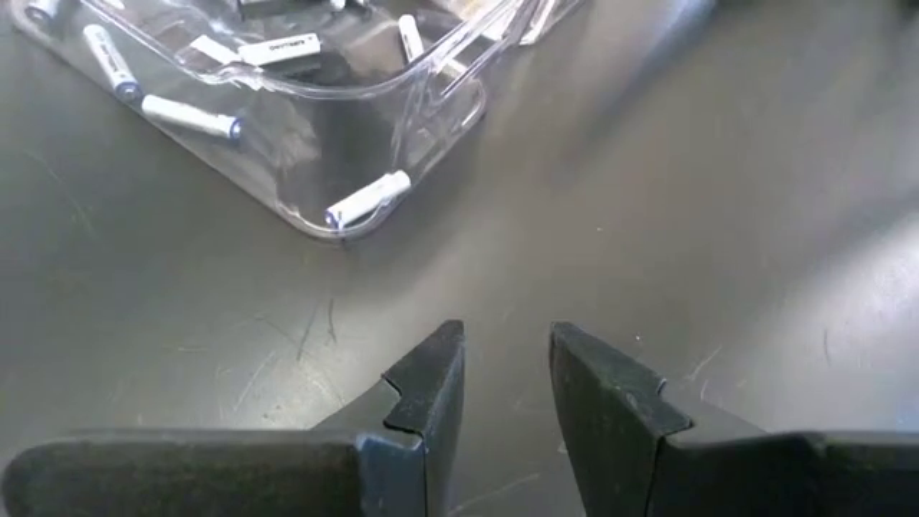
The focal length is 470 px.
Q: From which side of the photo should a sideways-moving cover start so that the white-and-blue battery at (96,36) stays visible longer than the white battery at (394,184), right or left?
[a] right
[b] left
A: a
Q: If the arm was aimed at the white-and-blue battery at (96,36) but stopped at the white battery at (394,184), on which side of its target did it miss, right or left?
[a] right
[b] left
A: a
